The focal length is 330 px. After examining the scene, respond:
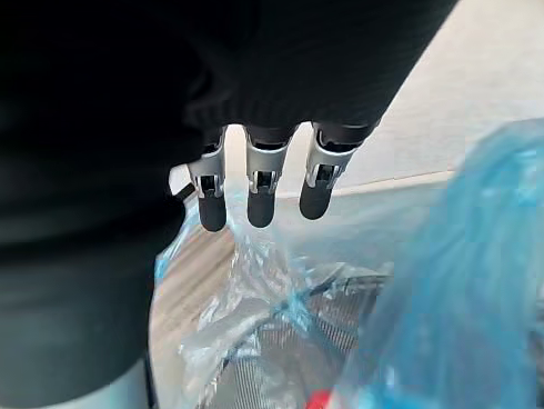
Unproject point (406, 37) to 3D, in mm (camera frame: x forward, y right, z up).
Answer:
(76, 27, 34)

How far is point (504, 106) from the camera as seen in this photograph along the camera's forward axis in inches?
8.33

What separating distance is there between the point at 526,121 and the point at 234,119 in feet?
0.65

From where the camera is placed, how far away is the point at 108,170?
4.6 centimetres

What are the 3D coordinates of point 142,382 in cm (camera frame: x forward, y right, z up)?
(6.1, -2.5, -3.5)

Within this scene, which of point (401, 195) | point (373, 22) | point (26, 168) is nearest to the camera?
point (26, 168)

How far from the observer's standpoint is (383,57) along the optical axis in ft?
0.26

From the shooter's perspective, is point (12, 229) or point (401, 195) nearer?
point (12, 229)

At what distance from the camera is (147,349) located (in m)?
0.06

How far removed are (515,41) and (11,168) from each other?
24.7 cm

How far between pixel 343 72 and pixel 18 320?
78mm

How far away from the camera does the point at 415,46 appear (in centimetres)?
8.1

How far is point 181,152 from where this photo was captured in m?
0.06

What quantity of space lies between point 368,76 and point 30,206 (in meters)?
0.07

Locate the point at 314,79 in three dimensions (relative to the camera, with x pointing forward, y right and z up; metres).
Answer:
(0.080, 0.009, 0.028)

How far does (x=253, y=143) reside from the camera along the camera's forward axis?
13.0 cm

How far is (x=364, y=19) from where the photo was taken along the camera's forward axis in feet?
0.22

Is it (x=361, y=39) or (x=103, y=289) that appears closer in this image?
(x=103, y=289)

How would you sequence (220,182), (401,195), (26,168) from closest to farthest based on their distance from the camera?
(26,168), (220,182), (401,195)

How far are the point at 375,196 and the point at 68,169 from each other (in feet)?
0.70

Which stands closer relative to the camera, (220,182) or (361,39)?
(361,39)

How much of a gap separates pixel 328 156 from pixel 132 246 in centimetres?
10.0

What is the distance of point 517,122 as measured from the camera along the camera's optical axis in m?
0.21
